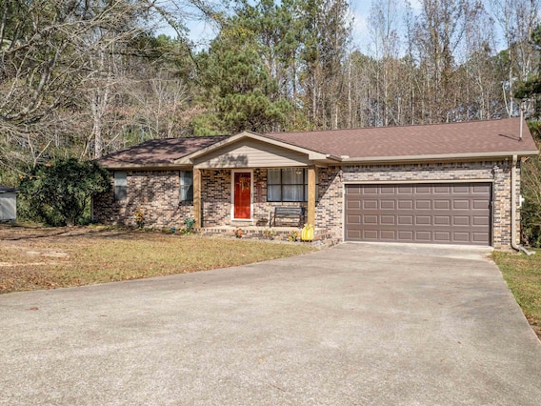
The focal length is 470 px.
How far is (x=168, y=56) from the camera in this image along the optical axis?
14.8 meters

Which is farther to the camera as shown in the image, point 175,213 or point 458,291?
point 175,213

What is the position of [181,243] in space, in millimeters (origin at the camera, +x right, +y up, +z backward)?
(-2671, -1214, -13942)

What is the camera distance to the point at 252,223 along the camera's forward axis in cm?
1734

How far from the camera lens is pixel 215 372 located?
378 cm

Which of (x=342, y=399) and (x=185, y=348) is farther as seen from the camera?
(x=185, y=348)

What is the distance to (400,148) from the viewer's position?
1557cm

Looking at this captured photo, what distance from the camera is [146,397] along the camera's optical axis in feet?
10.8

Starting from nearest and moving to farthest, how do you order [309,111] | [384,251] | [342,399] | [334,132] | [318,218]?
[342,399]
[384,251]
[318,218]
[334,132]
[309,111]

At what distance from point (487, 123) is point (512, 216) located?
4687 mm

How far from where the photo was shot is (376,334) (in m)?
4.98

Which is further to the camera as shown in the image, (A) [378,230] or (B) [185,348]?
(A) [378,230]

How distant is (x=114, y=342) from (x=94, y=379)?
2.97 feet

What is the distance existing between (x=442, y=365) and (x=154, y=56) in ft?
43.5

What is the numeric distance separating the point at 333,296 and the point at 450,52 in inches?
1037

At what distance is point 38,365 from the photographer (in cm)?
380

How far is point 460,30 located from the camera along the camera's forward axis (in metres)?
28.8

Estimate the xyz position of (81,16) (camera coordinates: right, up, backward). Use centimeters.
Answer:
(-529, 521, -1297)

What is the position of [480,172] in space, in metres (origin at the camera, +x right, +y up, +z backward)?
(6.34, 0.93, -14.14)

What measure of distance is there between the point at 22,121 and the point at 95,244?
3.92 meters

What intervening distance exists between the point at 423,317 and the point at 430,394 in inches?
94.7

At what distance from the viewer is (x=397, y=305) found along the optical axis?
254 inches

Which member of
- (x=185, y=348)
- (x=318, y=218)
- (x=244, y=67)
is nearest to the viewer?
(x=185, y=348)
